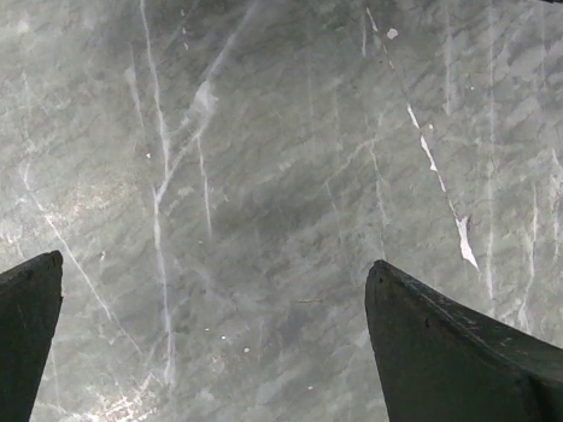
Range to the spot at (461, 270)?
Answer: 0.330 m.
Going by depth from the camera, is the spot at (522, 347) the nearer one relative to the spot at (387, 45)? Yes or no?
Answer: yes
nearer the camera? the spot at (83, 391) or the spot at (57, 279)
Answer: The spot at (57, 279), it seems.
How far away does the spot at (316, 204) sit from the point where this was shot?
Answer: About 0.313 m.
